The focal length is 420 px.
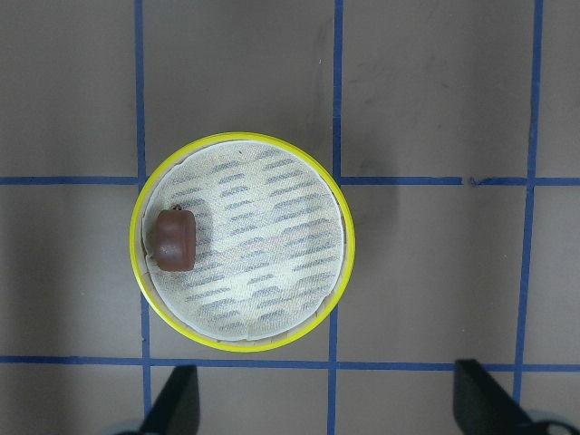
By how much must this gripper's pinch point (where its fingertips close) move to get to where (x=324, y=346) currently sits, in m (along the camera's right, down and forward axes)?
(0.027, 0.111, 0.384)

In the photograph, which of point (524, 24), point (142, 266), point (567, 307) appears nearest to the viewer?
point (142, 266)

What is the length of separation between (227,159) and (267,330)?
0.188 meters

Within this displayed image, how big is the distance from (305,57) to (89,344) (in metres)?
0.464

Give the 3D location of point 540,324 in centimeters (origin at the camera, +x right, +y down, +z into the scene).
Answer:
(31.3, 14.1, 53.3)

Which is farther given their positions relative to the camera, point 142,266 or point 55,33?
point 55,33

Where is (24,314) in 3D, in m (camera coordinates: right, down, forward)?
(-0.359, 0.132, 0.551)

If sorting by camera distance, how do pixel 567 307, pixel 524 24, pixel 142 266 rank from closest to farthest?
pixel 142 266
pixel 524 24
pixel 567 307

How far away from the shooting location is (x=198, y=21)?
507mm

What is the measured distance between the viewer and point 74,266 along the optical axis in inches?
21.37

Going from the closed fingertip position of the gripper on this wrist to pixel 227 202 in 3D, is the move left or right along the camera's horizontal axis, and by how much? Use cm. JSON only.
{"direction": "left", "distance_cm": 8.3}

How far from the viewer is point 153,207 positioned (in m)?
0.432

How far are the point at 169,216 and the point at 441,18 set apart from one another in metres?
0.391

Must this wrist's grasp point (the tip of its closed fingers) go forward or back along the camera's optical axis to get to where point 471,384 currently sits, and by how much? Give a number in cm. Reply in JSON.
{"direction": "back", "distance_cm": 2.9}

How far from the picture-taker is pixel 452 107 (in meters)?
0.509

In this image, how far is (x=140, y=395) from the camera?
1.832 ft

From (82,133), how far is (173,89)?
0.424 ft

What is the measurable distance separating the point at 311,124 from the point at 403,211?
0.519ft

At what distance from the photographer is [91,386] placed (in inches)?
22.01

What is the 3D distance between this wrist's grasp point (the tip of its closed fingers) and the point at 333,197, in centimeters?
28.6

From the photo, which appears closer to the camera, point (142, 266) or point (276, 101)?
point (142, 266)

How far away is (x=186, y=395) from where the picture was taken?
12.8 centimetres

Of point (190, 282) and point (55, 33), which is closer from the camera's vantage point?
point (190, 282)

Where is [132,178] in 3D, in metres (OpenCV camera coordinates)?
(-0.206, -0.045, 0.529)

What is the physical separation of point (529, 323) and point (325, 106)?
14.87 inches

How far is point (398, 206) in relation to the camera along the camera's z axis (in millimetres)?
524

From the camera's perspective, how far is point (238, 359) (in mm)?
549
